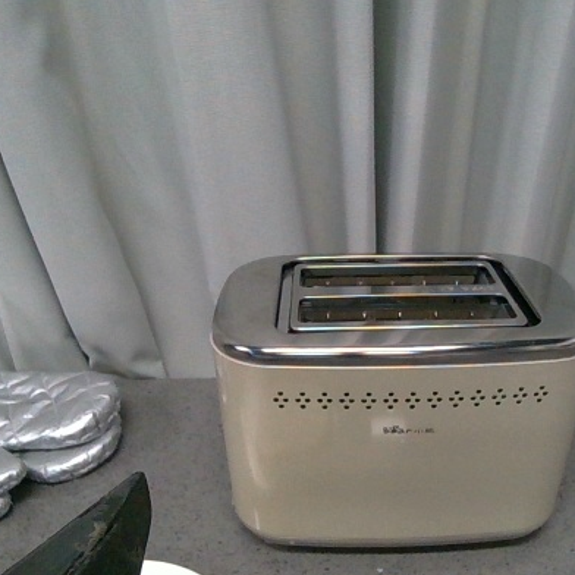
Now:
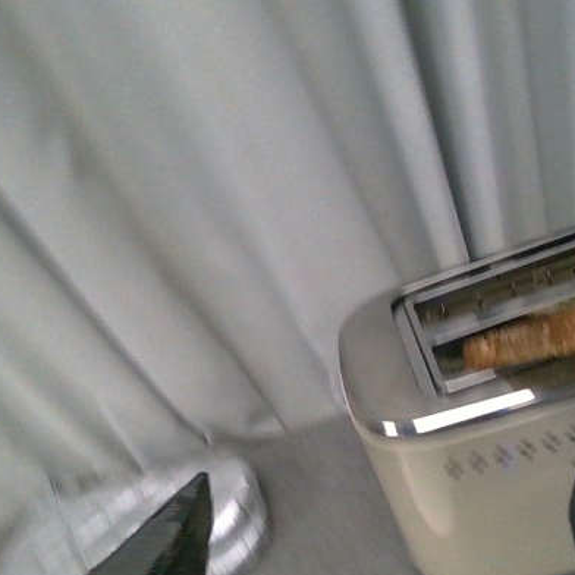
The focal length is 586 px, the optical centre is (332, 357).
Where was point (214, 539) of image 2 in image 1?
[58, 436]
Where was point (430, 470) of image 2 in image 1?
[259, 391]
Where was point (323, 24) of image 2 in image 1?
[306, 19]
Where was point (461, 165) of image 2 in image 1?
[389, 183]
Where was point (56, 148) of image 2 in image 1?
[33, 36]
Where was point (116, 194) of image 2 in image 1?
[77, 99]
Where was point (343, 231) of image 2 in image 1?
[272, 206]
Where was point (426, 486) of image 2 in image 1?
[255, 413]
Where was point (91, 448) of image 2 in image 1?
out of view
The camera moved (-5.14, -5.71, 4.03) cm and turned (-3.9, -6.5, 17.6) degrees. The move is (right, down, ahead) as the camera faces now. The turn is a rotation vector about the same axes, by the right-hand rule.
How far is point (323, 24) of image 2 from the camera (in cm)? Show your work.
Match in image 1: (306, 19)
Lens distortion: small
With the camera's turn undone = (306, 19) rotated by (3.9, 6.5, -17.6) degrees = (261, -18)
Parallax in x = 261 - 323 = -62 px
Pixels from centre = 261 - 332 = -71 px
Depth = (focal length * move right - pixels from centre * move ahead) / parallax = (586 * (-5.14) - (-71) * 4.03) / (-62) = (-3012.04 - (-286.13)) / (-62) = -2725.91 / (-62) = 44.0 cm
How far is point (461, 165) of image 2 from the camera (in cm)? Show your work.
Match in image 1: (389, 183)
Lens distortion: small
With the camera's turn undone = (389, 183) rotated by (3.9, 6.5, -17.6) degrees = (394, 117)
Parallax in x = 394 - 461 = -67 px
Pixels from centre = 394 - 332 = 62 px
Depth = (focal length * move right - pixels from centre * move ahead) / parallax = (586 * (-5.14) - 62 * 4.03) / (-67) = (-3012.04 - 249.86) / (-67) = -3261.9 / (-67) = 48.7 cm
